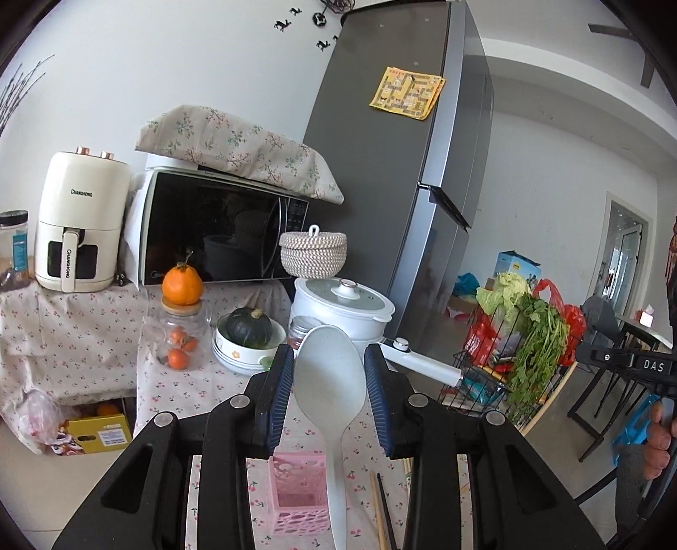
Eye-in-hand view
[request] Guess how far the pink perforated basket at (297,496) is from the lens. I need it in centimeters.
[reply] The camera is 25.4 cm from the pink perforated basket at (297,496).
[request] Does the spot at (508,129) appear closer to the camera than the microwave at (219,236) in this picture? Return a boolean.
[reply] False
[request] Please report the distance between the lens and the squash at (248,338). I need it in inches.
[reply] About 19.3 in from the camera.
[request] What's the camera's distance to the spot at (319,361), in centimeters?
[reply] Its depth is about 13.2 cm.
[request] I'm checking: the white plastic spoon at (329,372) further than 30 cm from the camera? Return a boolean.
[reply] False
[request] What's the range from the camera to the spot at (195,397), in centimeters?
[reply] Approximately 37.5 cm.
